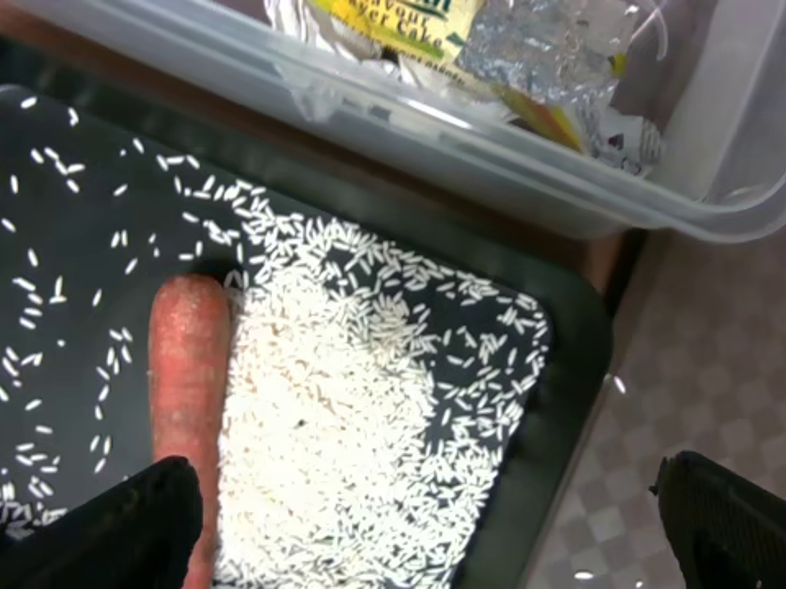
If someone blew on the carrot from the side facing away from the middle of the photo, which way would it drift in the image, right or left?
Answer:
right
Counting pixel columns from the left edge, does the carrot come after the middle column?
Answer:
no
